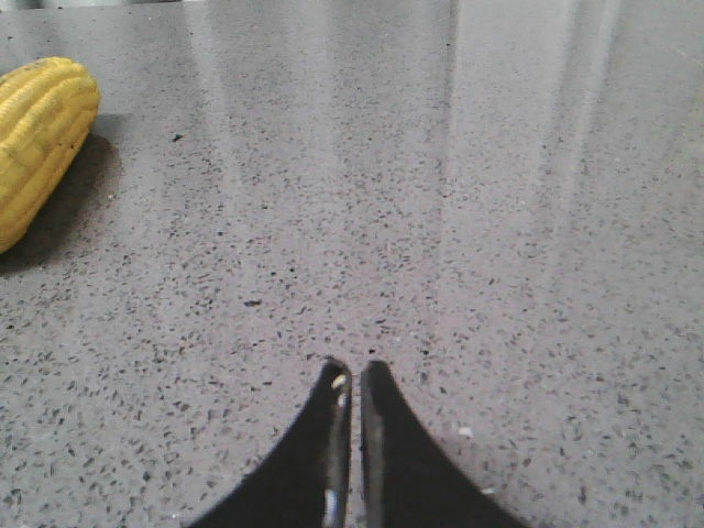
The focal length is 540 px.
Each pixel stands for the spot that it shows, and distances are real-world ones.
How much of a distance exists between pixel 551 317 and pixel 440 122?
169mm

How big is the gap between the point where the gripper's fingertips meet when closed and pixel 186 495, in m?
0.061

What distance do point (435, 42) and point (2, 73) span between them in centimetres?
34.2

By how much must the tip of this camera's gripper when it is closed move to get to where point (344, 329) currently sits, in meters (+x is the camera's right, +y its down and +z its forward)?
(-0.005, -0.005, 0.071)

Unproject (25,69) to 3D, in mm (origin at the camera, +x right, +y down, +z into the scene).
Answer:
(-166, -92, 273)

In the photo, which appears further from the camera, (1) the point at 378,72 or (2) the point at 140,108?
(1) the point at 378,72

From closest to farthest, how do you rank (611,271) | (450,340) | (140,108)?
(450,340)
(611,271)
(140,108)

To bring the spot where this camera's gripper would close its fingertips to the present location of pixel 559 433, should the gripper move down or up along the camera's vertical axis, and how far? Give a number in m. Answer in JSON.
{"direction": "down", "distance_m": 0.020}

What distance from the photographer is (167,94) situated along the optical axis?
0.373 meters

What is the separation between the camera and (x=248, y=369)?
6.91 inches

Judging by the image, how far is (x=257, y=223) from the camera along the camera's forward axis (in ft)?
0.796

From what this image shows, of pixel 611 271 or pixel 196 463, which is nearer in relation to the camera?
pixel 196 463

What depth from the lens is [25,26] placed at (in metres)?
0.525

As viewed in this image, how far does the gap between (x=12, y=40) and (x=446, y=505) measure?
0.579 metres

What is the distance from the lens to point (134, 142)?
0.313m

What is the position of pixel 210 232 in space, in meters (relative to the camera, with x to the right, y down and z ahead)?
(-0.064, -0.009, 0.238)

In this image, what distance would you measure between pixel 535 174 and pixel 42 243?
0.758ft

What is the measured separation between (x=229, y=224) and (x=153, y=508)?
0.129 metres

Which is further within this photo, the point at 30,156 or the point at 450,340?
the point at 30,156

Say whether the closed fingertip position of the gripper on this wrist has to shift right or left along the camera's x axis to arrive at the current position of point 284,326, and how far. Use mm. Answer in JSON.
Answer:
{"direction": "left", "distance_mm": 26}

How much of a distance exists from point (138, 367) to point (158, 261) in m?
0.057

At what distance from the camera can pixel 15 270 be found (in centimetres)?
22.1

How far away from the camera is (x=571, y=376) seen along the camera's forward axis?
17.0 centimetres

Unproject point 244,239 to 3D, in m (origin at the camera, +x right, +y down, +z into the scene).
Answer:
(-0.048, -0.006, 0.234)

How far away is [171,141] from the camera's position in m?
0.313

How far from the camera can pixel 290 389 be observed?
0.552 feet

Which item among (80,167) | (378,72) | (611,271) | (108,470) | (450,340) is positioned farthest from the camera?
(378,72)
